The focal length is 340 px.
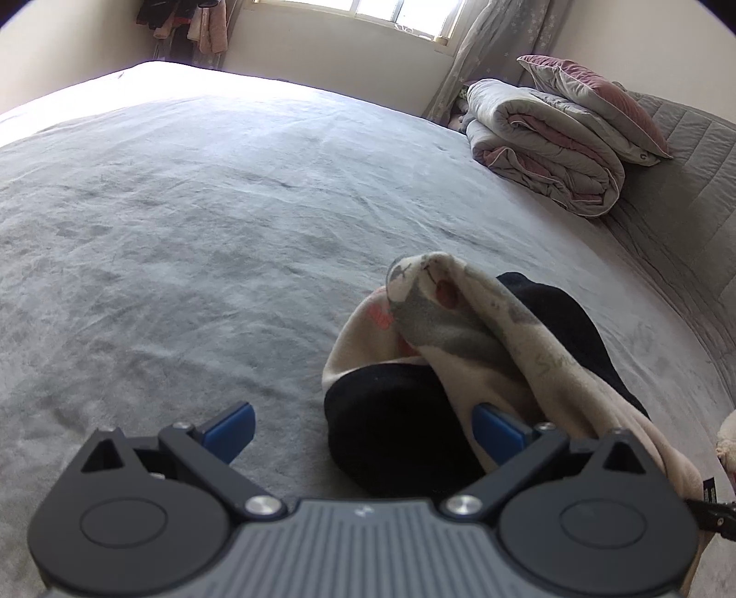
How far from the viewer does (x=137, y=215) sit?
26.6cm

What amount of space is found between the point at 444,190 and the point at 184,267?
0.47 meters

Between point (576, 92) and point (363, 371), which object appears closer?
point (363, 371)

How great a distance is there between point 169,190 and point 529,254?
0.50 metres

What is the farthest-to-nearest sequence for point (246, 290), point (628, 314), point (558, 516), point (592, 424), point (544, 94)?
point (544, 94) > point (628, 314) > point (246, 290) > point (592, 424) > point (558, 516)

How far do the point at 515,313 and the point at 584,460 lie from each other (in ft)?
0.25

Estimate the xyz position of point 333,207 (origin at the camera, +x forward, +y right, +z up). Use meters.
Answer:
(0.380, -0.034, 0.134)

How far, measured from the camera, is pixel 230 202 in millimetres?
326

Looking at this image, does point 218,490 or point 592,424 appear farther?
point 592,424

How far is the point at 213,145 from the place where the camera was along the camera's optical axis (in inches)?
17.29

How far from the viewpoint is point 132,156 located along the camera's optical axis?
35.2 cm

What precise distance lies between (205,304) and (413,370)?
5.96 inches

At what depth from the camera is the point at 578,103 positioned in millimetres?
764

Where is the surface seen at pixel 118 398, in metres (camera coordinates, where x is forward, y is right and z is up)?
(0.151, -0.135, -0.042)

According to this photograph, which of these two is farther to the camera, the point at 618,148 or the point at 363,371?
the point at 618,148

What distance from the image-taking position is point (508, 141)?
81.9 cm

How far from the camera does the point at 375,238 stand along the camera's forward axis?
35.7 centimetres

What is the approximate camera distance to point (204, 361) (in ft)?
0.62

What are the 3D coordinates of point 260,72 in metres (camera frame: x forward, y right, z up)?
(1.880, -0.728, 1.785)

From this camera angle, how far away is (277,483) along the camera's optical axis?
153mm

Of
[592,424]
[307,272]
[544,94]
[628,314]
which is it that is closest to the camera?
[592,424]

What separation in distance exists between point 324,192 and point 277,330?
24.5cm

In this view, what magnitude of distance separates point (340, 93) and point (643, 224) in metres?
2.07
